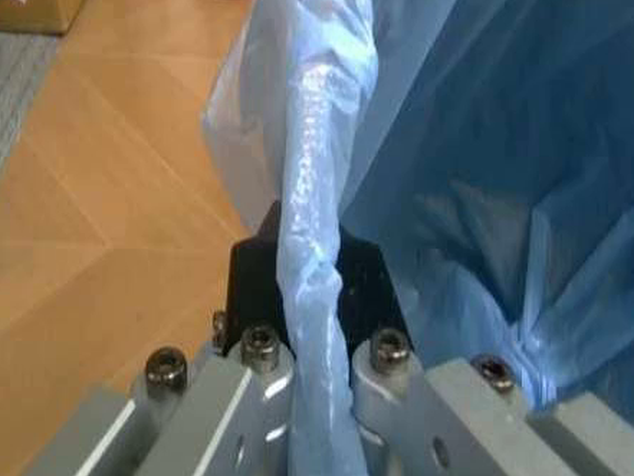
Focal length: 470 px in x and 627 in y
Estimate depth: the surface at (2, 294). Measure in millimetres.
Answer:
I'd estimate 525 millimetres.
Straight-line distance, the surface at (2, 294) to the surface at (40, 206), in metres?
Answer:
It comes to 0.120 metres.
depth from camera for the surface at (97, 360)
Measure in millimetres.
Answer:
The surface at (97, 360) sits about 501 millimetres away.
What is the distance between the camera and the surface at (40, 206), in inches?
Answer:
Close to 24.0 inches.
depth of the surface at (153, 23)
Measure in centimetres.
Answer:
Roughly 91.2 centimetres.
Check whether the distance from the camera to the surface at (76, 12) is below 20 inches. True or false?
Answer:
False
